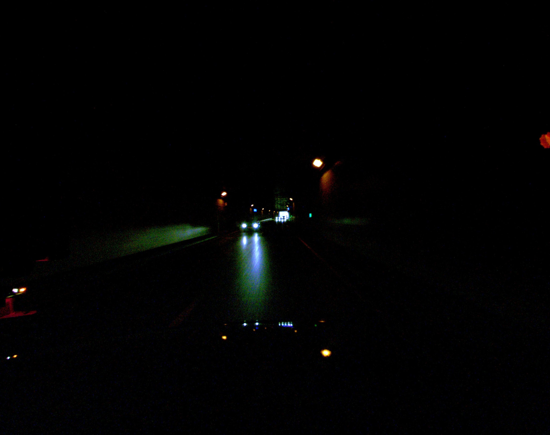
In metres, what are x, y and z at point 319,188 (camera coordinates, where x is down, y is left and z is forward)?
(-1.75, -2.72, 12.34)

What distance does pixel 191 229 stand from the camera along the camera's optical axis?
47.6ft

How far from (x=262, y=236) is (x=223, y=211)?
8071mm

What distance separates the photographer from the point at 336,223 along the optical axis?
914cm

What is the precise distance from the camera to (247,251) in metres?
10.1

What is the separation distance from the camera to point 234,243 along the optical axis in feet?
43.9

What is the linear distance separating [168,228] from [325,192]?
8962 mm

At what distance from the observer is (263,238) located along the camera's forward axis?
15441 millimetres

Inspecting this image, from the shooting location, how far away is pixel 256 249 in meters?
10.5

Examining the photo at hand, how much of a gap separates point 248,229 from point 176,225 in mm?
10217

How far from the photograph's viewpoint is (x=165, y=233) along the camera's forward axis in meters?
11.1

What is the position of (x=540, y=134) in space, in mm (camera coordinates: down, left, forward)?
(-818, -2642, 2016)

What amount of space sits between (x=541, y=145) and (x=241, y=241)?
1354cm

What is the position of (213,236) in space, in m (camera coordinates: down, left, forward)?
(1.59, 5.02, 16.60)

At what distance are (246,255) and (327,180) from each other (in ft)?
18.2

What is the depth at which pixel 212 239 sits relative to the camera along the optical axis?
1583 cm

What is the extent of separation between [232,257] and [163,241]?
4.80 meters

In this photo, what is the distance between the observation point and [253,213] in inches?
1911
